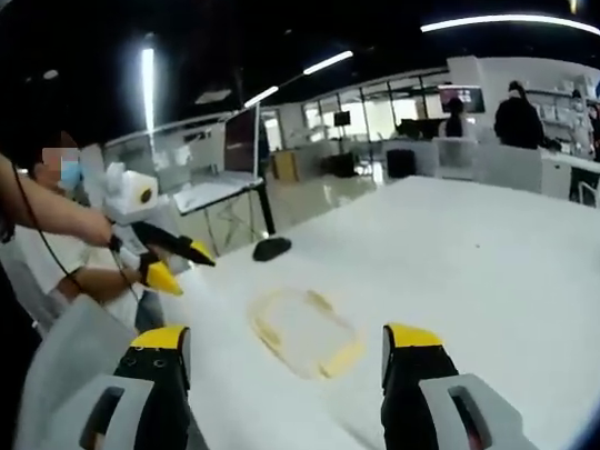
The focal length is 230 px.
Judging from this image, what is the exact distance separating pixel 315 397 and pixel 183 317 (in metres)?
0.281

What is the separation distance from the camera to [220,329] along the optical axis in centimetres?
34.4

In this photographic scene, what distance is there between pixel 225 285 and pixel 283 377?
0.266 metres

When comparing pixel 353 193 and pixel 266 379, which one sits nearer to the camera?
pixel 266 379

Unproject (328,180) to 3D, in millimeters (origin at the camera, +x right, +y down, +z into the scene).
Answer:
(584, -903, 4740)

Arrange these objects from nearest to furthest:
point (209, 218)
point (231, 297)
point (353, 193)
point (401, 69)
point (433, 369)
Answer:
point (433, 369)
point (231, 297)
point (209, 218)
point (353, 193)
point (401, 69)

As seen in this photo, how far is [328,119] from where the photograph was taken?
15.935ft

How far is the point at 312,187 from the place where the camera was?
4.346 m

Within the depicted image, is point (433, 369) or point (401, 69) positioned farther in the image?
point (401, 69)

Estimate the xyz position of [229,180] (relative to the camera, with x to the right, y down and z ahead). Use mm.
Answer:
(-251, -159, 805)

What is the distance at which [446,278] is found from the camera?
1.194 feet

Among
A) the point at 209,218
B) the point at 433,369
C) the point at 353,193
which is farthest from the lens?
the point at 353,193

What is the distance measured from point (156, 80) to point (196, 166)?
6.762 ft

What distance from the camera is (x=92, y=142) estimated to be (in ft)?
11.861

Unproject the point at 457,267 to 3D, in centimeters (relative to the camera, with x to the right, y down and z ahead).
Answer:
(30.8, 8.4, 38.2)

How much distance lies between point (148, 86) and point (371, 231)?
412.7 centimetres

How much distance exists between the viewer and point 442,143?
1800 millimetres

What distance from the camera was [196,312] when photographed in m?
0.387

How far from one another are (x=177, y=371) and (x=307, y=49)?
4.670m

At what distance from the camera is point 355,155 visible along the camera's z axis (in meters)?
4.761

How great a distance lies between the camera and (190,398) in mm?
216

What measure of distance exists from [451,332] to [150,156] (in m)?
5.452

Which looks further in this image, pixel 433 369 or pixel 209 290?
pixel 209 290
